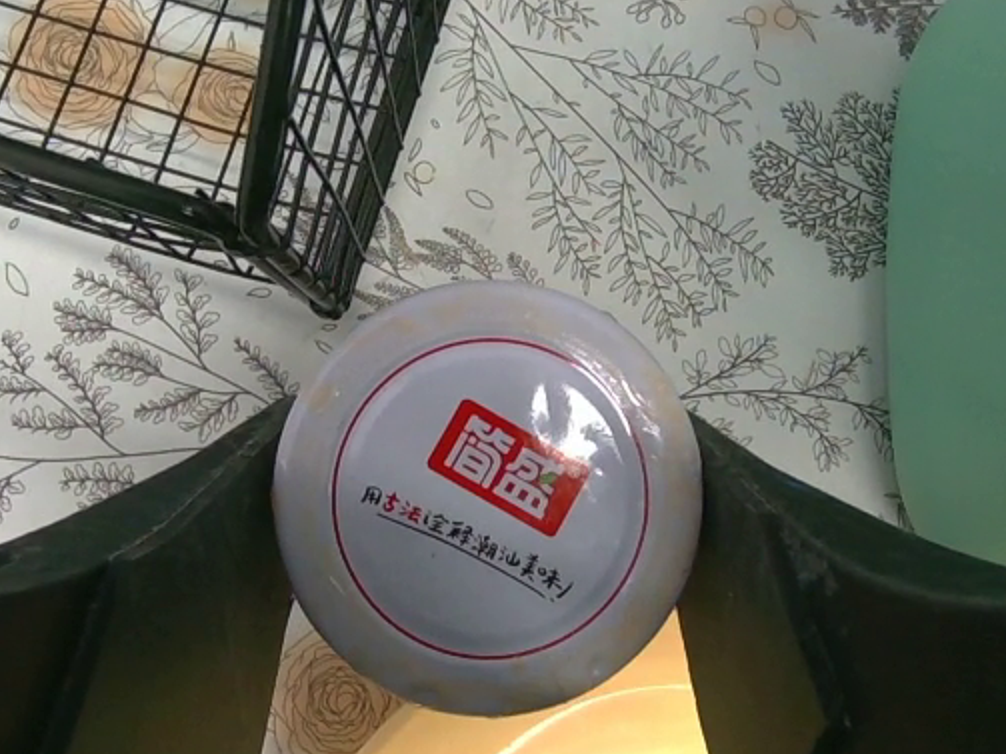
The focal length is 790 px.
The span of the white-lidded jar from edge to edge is six centimetres.
